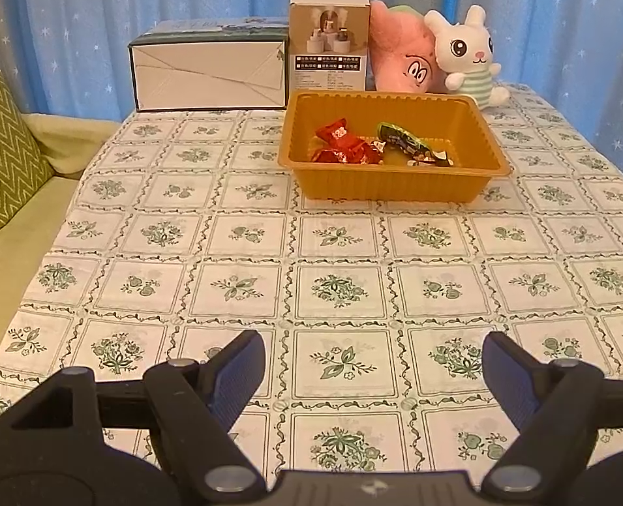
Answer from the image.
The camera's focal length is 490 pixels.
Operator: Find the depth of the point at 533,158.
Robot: 67.9 cm
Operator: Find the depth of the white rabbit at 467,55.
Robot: 73.9 cm
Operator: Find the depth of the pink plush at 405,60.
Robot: 78.1 cm
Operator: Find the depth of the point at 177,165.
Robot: 66.0 cm
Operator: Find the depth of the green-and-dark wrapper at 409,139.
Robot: 65.0 cm
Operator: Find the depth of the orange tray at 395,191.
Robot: 57.6 cm
